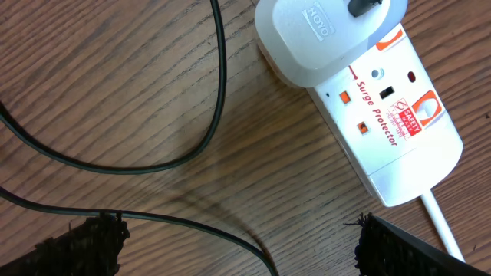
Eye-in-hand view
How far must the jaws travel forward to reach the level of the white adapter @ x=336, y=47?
0.047 m.
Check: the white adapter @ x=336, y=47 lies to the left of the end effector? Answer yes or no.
No.
